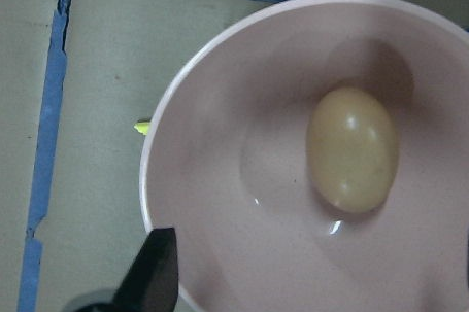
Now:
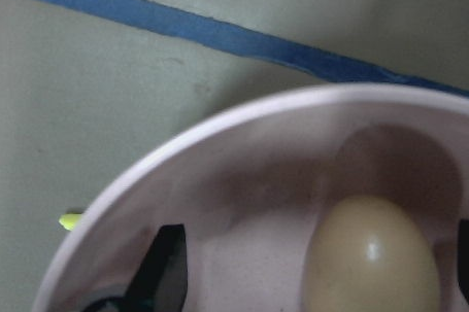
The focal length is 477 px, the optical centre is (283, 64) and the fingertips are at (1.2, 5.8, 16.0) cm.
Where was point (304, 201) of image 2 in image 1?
[304, 101]
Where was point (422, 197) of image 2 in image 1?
[386, 90]
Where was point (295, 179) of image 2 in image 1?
[297, 86]
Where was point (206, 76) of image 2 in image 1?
[231, 16]
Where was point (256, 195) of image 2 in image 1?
[270, 98]
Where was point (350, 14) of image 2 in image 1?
out of view
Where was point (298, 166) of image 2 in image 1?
[298, 75]
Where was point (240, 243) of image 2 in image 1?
[261, 134]
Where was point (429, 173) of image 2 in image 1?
[389, 72]
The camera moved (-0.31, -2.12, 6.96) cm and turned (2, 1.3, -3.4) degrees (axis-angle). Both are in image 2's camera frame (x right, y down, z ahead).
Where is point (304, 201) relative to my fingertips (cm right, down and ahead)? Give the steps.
Match in image 1: (304, 101)
Lens distortion: small
With the camera's turn undone = (304, 101) rotated by (-2, -1.3, 3.4) degrees = (290, 119)
Shift in y = 119 − 201 = -82 px
Pixels from centre = 119 − 64 = 55 px
Depth = (focal length × move down − pixels from centre × move ahead) / shift = (477 × (-2.12) − 55 × 6.96) / (-82) = (-1011.24 − 382.8) / (-82) = -1394.04 / (-82) = 17.0 cm
Right of the camera = (x − centre x) × depth / focal length = (304 − 283) × 17.0 / 477 = 0.7 cm
Down from the camera = (y − centre y) × depth / focal length = (201 − 64) × 17.0 / 477 = 4.9 cm
From the fingertips = (right, down, depth) − fingertips = (0.7, 4.9, 17.0) − (1.2, 5.8, 16.0) = (-0.5, -0.9, 1.0) cm
Between the fingers? maybe
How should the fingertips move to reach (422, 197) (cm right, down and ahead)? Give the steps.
Match in image 1: (386, 90)
Lens distortion: small
With the camera's turn undone = (386, 90) rotated by (-2, -1.3, 3.4) degrees = (373, 112)
Shift in y = 112 − 197 = -85 px
Pixels from centre = 112 − 64 = 48 px
Depth = (focal length × move down − pixels from centre × move ahead) / shift = (477 × (-2.12) − 48 × 6.96) / (-85) = (-1011.24 − 334.08) / (-85) = -1345.32 / (-85) = 15.8 cm
Right of the camera = (x − centre x) × depth / focal length = (422 − 283) × 15.8 / 477 = 4.6 cm
Down from the camera = (y − centre y) × depth / focal length = (197 − 64) × 15.8 / 477 = 4.4 cm
From the fingertips = (right, down, depth) − fingertips = (4.6, 4.4, 15.8) − (1.2, 5.8, 16.0) = (3.4, -1.4, -0.2) cm
Between the fingers? maybe
